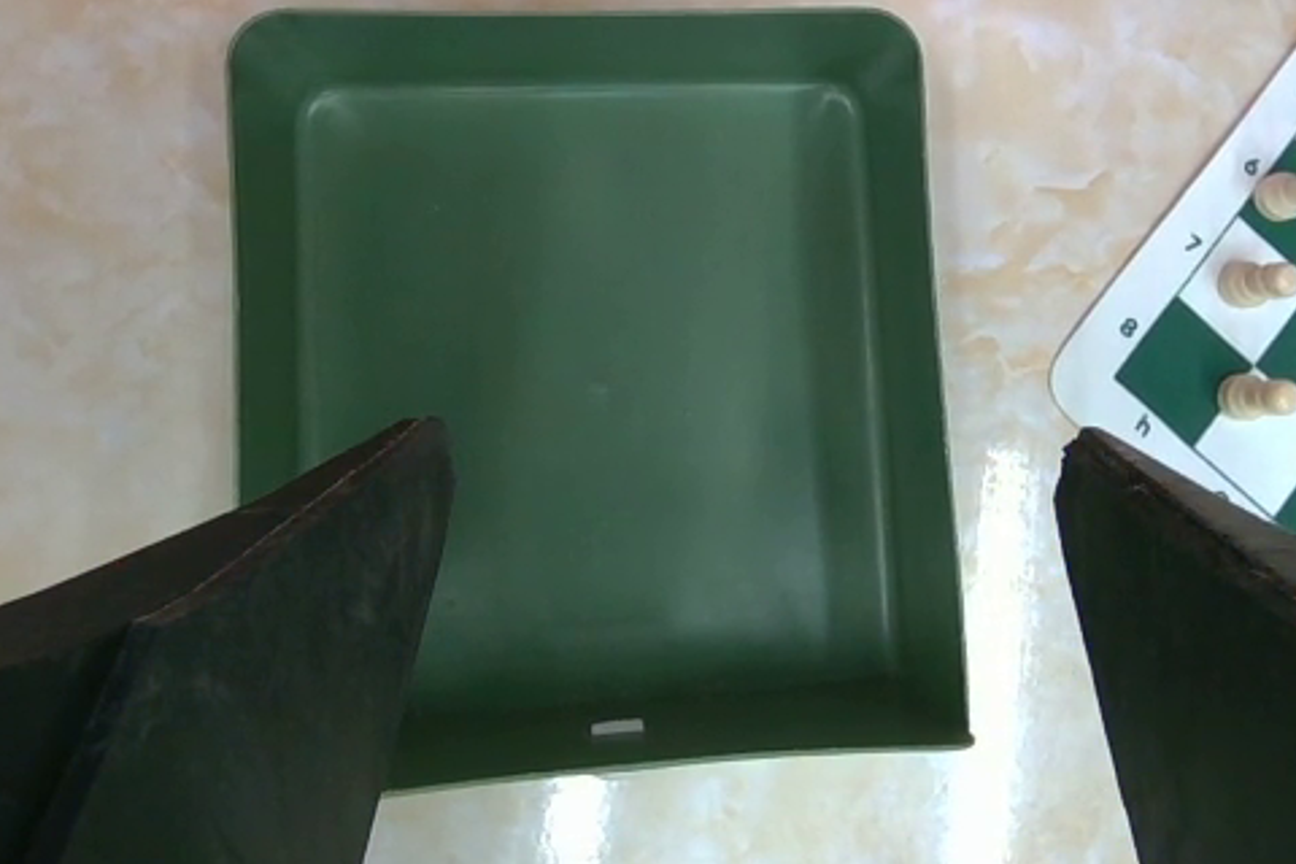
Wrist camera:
**I'm curious how wide the green tray at column 614, row 244 is. (Unit: m) No need to be exact. Tell me briefly.**
The breadth of the green tray at column 614, row 244 is about 0.18 m.

**How far does the green tray at column 614, row 244 lie from the point of view of this shot in m? No need to be exact. Tell me briefly.**
From the lens, the green tray at column 614, row 244 is about 0.33 m away.

